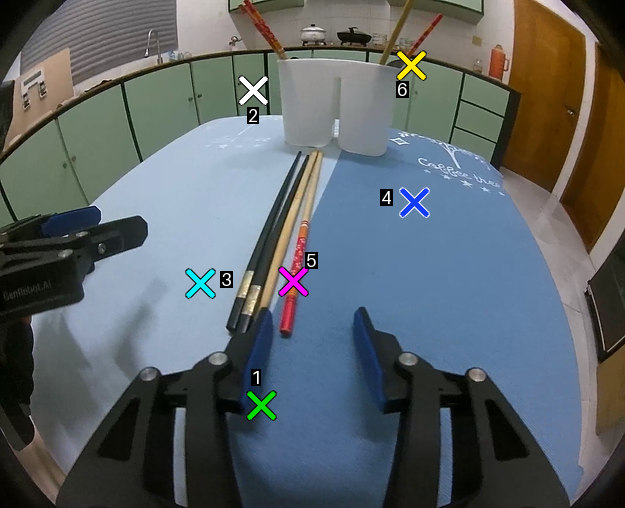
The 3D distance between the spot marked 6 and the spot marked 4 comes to 176.8 centimeters.
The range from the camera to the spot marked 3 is 14.4 centimeters.
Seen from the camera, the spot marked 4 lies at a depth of 21.0 centimeters.
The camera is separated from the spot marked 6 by 120.9 centimeters.
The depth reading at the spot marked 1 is 9.6 centimeters.
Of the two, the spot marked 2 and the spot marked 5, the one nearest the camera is the spot marked 5.
